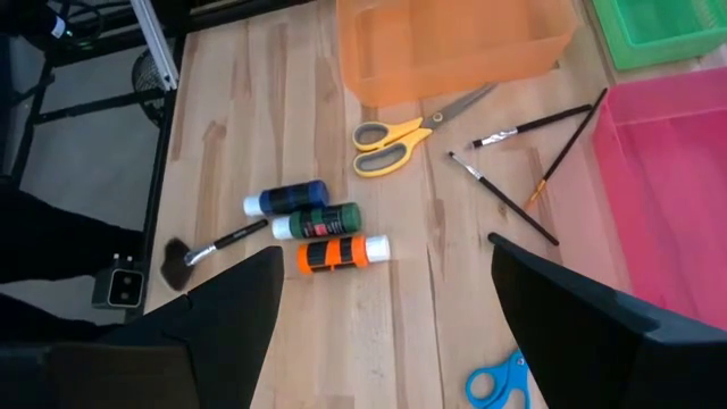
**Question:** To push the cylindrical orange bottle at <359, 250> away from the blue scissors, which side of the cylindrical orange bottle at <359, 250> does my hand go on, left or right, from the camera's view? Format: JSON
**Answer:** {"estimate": "right"}

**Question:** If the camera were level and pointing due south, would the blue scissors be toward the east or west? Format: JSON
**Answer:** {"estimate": "west"}

